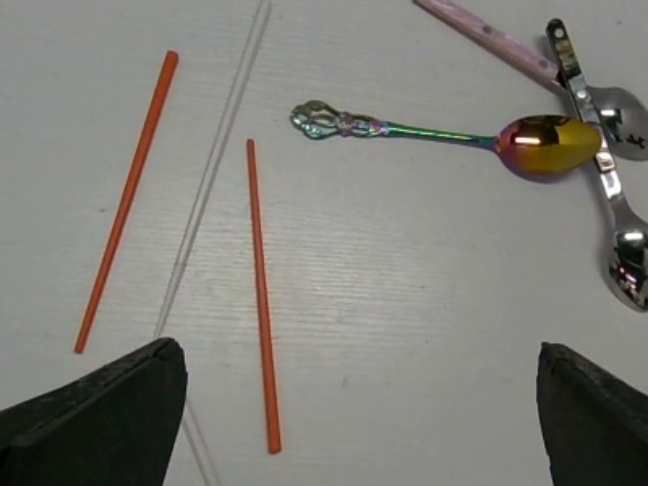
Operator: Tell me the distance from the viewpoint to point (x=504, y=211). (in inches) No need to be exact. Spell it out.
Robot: Sixteen inches.
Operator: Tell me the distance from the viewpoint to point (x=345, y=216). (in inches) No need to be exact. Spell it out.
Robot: Sixteen inches.
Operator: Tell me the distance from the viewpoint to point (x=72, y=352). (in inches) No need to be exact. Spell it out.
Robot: Fourteen inches.
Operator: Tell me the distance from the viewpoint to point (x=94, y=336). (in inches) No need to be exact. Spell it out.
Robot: Fourteen inches.
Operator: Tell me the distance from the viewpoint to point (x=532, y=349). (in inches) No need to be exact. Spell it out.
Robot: Sixteen inches.
